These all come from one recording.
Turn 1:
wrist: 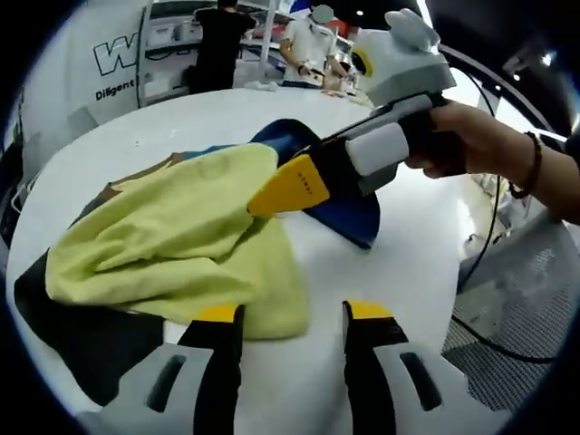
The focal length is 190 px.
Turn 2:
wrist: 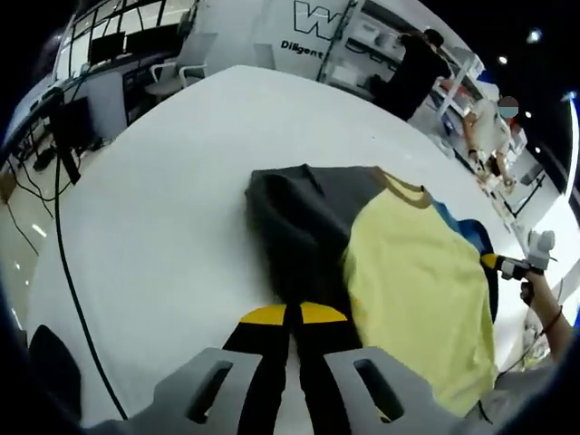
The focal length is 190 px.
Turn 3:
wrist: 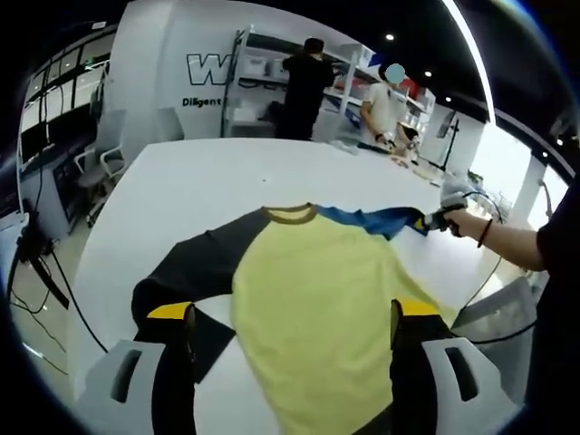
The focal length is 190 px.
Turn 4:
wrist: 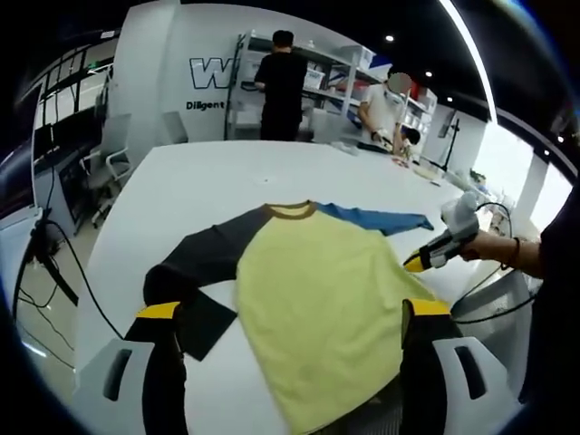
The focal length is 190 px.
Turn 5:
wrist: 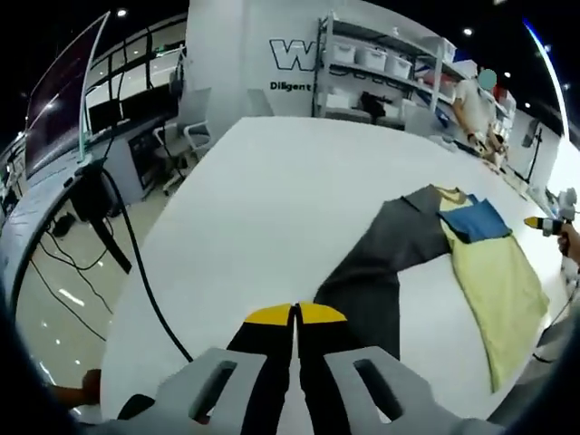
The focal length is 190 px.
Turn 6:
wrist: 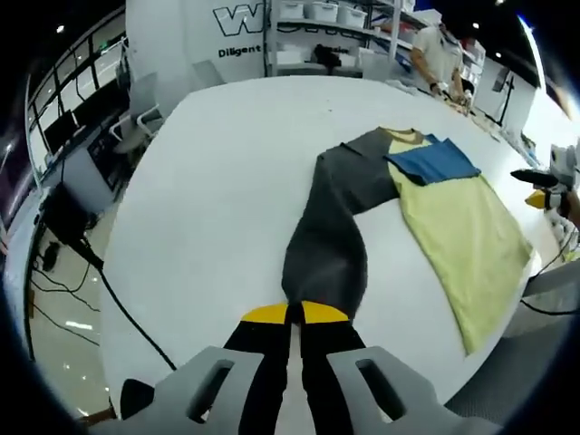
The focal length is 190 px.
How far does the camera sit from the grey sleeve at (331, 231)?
~0.187 metres
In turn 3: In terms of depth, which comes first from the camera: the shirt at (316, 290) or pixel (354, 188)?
the shirt at (316, 290)
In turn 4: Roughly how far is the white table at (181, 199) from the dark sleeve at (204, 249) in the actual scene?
~0.206 metres
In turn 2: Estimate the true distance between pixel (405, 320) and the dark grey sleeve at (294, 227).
~0.141 metres
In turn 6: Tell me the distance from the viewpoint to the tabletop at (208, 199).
~0.243 metres
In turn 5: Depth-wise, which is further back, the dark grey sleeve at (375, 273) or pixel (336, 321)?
the dark grey sleeve at (375, 273)
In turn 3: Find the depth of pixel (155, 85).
~1.384 metres
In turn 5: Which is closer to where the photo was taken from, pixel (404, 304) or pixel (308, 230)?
pixel (404, 304)
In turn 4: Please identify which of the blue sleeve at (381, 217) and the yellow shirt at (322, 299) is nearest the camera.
the yellow shirt
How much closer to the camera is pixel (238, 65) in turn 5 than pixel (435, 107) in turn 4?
2.103 metres
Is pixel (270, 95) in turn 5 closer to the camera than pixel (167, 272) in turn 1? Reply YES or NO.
NO
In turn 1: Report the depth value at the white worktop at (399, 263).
~0.172 metres
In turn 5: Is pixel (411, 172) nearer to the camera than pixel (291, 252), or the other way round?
pixel (291, 252)
